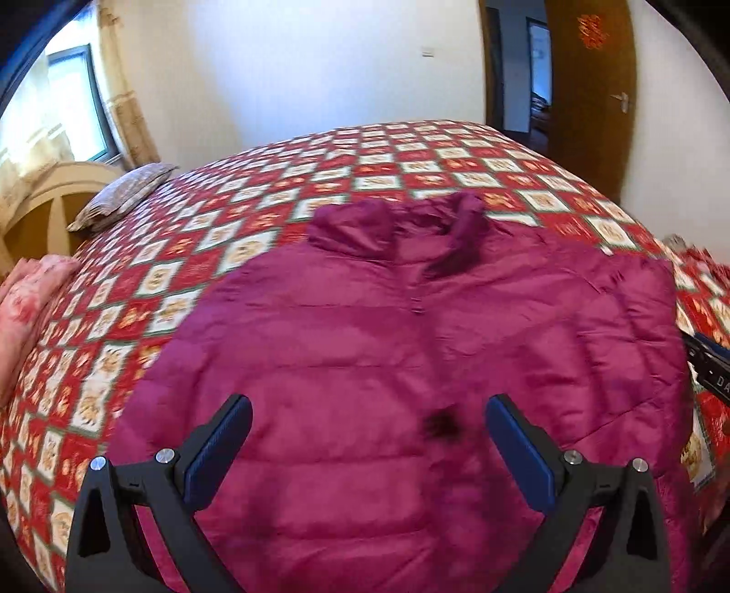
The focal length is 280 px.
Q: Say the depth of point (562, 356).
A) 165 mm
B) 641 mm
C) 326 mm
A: A)
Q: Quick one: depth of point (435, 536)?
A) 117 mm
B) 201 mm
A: A)
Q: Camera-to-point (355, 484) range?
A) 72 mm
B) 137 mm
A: B)
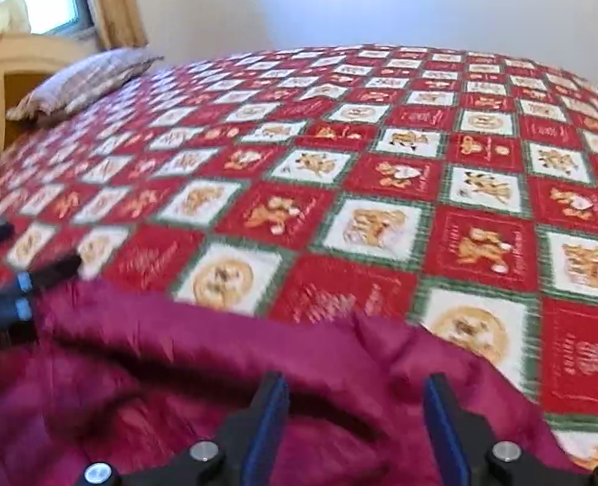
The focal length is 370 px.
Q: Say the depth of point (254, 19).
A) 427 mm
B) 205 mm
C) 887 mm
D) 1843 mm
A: D)
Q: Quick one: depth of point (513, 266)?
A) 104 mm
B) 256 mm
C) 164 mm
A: B)
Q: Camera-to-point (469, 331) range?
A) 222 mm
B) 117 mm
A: A)
